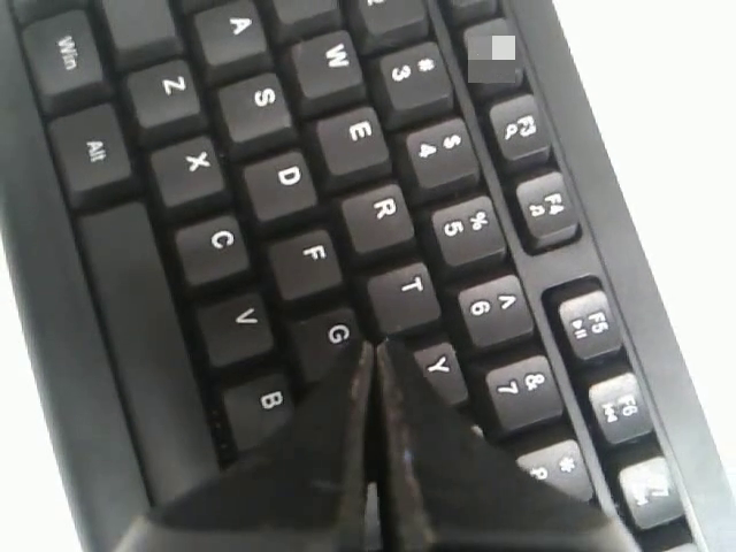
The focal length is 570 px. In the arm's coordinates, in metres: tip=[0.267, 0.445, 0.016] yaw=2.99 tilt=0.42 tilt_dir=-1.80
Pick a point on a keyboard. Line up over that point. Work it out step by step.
Keyboard: at (251, 186)
Where the gripper would land: (372, 405)
Offset right in the image ≈ -0.028 m
Offset up in the image ≈ 0.048 m
Image right, in the arm's axes = (cos(yaw), sin(yaw)) = (cos(2.99), sin(2.99)) = (-0.989, 0.151)
Image up, in the arm's axes = (-sin(yaw), cos(yaw)) = (-0.151, -0.989)
Move = offset right × image right + offset up × image up = -0.028 × (-0.989, 0.151) + 0.048 × (-0.151, -0.989) = (0.020, -0.052) m
New position = tip + move = (0.267, 0.445) + (0.020, -0.052) = (0.287, 0.393) m
Length of the move = √(0.020² + (-0.052)²) = 0.056 m
Lined up before moving (within 0.02 m)? 0.056 ≥ 0.02, so no
